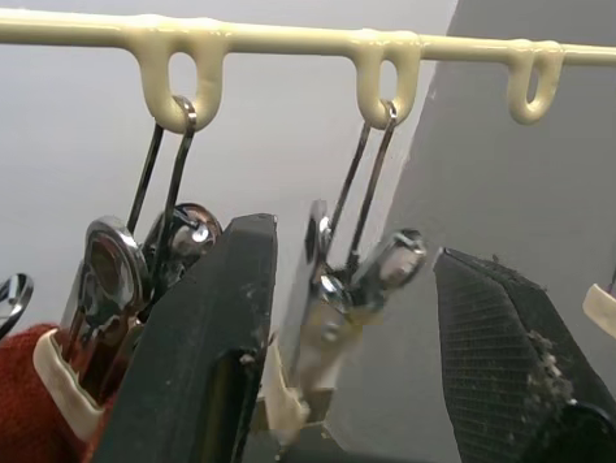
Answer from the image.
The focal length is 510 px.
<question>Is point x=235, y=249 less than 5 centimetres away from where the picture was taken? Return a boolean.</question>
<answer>False</answer>
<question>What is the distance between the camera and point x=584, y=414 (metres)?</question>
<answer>0.061</answer>
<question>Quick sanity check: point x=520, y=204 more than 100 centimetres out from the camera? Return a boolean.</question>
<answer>False</answer>
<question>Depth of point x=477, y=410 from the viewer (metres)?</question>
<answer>0.080</answer>
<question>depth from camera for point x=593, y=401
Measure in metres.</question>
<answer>0.062</answer>
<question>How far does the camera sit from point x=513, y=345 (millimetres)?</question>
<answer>73</answer>
